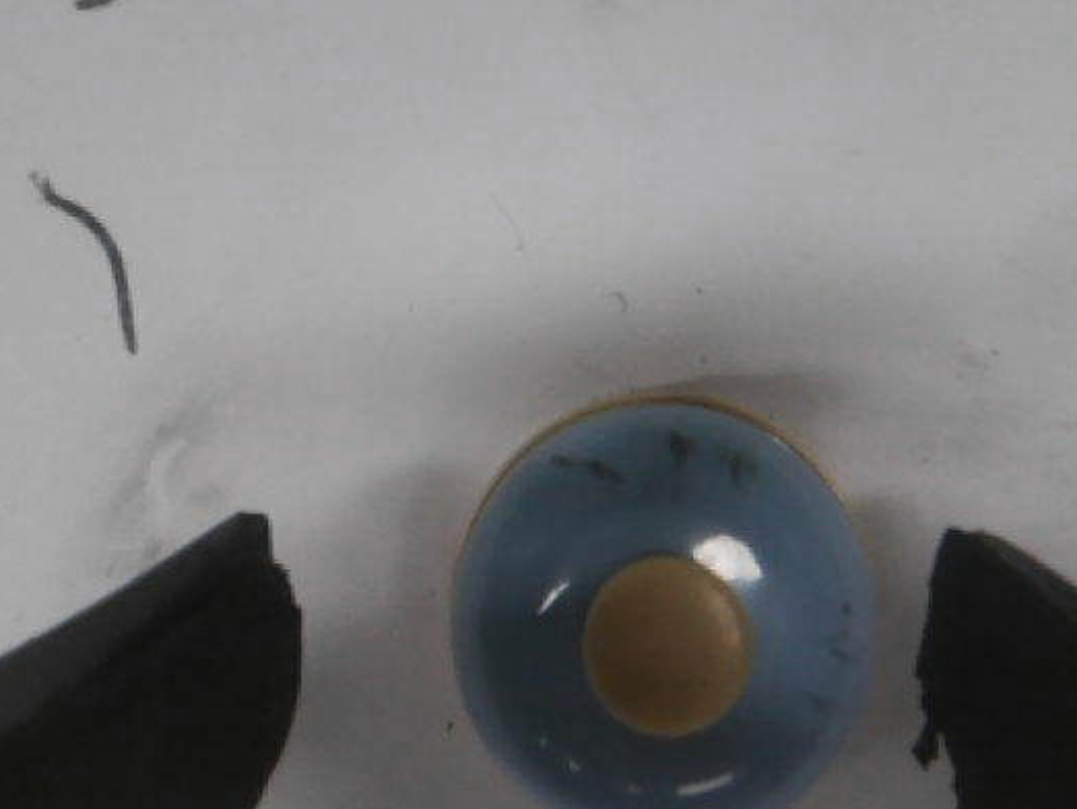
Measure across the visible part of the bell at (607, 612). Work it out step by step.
True size ≈ 5.6 cm
Edges: (454, 601), (872, 633)
Size in pixels = √((872 − 454)² + (633 − 601)²) = 419 px
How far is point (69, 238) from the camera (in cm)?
17.5
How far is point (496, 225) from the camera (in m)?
0.17
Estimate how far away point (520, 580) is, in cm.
13.1
